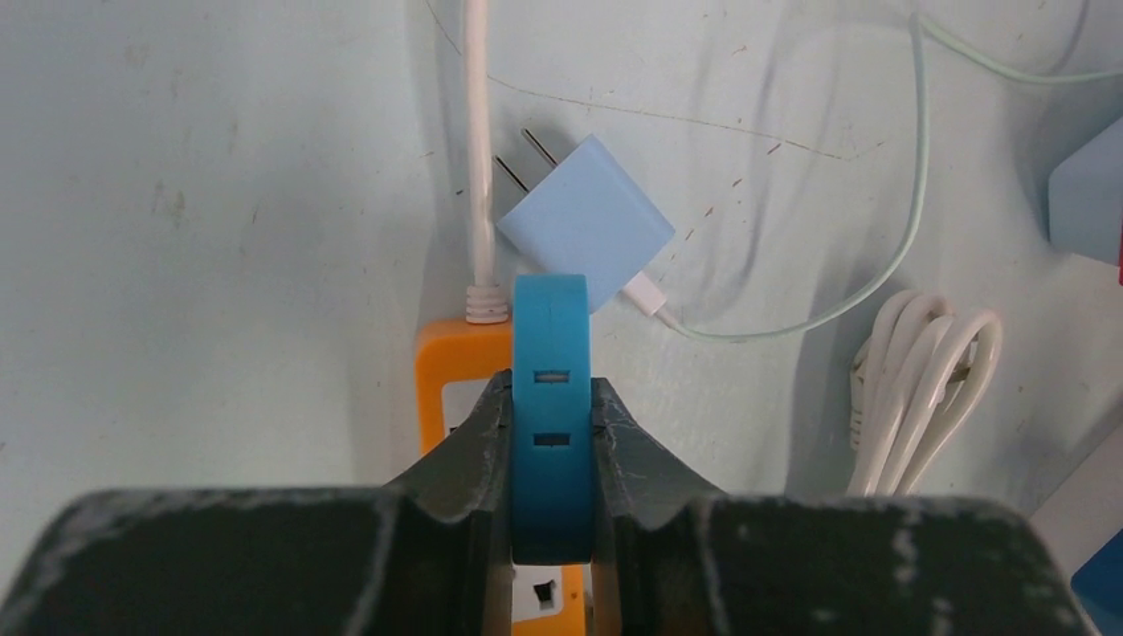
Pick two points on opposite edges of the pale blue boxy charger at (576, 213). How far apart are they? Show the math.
Real size ≈ 4.0 cm
Opposite edges: (545, 180), (634, 274)
Size in pixels = sqrt((634 - 545)^2 + (274 - 180)^2) = 129 px
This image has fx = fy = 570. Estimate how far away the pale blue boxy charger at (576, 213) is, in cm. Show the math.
Distance = focal length * real size / size in pixels = 570 * 4.0 / 129 = 17.7 cm
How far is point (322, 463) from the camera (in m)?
0.198
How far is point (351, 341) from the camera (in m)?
0.194
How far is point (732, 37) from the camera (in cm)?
20.4
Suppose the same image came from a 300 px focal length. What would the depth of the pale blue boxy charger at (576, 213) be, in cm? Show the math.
Distance = focal length * real size / size in pixels = 300 * 4.0 / 129 = 9.3 cm
